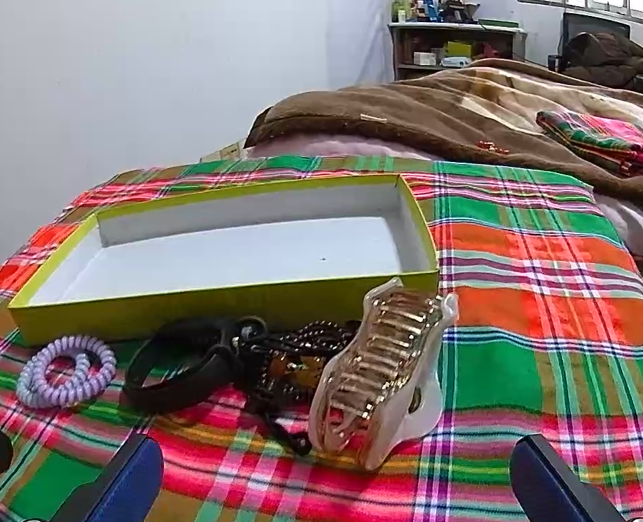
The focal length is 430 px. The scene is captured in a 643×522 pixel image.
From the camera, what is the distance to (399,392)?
146 mm

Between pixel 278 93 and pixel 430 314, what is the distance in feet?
5.076

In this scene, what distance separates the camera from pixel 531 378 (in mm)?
182

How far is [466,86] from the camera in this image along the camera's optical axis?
0.848 metres

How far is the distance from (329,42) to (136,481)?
6.396ft

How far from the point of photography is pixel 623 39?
167.1 cm

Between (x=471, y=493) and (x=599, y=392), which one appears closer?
(x=471, y=493)

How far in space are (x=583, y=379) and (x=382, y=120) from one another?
489mm

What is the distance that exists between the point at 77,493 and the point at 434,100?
772mm

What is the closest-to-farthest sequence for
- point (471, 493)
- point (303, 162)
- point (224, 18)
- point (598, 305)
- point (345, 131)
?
point (471, 493)
point (598, 305)
point (303, 162)
point (345, 131)
point (224, 18)

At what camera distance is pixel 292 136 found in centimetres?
63.5

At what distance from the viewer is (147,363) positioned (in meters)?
0.217

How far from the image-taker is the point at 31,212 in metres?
0.856

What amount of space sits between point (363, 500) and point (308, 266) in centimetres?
16.8

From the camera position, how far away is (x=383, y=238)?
309 millimetres

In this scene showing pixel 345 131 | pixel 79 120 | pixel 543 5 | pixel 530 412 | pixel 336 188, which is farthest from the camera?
pixel 543 5

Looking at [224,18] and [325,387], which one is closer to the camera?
[325,387]

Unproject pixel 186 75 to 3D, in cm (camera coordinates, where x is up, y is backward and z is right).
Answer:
(57.7, -117.1, -40.8)

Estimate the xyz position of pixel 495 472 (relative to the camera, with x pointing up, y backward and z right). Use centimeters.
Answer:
(-8.3, -14.4, 7.0)

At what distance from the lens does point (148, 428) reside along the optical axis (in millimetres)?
182

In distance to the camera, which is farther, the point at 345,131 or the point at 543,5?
the point at 543,5

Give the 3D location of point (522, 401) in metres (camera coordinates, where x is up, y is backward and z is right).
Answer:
(-0.062, -0.172, 0.092)

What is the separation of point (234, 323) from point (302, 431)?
68mm
